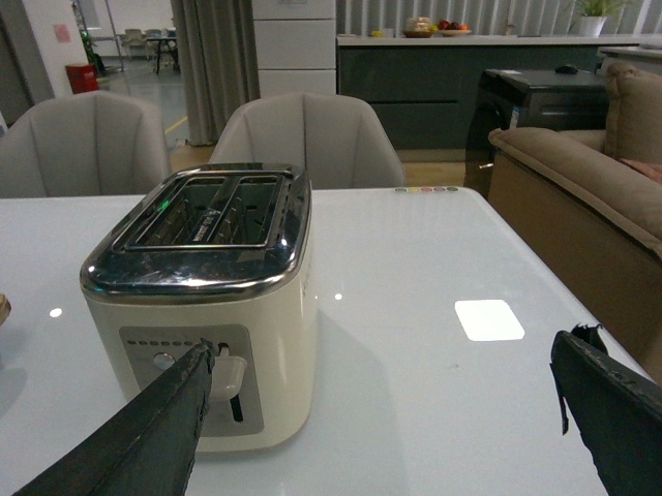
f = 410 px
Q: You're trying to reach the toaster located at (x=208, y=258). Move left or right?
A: Left
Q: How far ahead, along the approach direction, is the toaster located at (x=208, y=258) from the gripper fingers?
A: 159 mm
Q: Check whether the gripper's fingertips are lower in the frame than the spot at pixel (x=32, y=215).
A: Yes
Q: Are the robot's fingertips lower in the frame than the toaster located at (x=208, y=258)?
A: Yes
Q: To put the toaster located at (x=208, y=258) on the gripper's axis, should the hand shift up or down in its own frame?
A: Down
